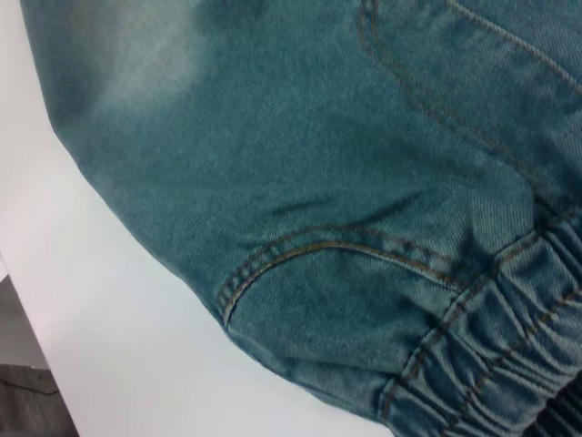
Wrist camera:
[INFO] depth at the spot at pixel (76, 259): 34.1 cm
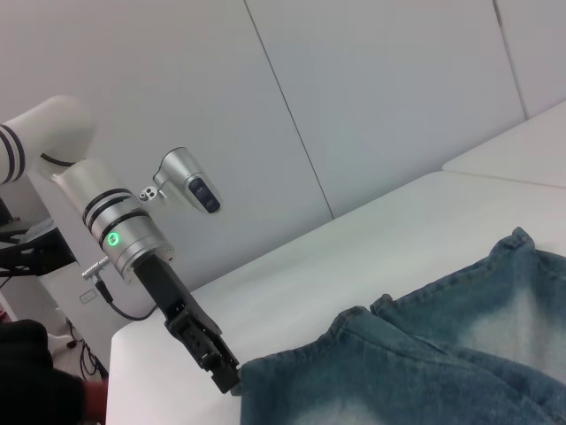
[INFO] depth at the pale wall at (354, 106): 87.5 cm
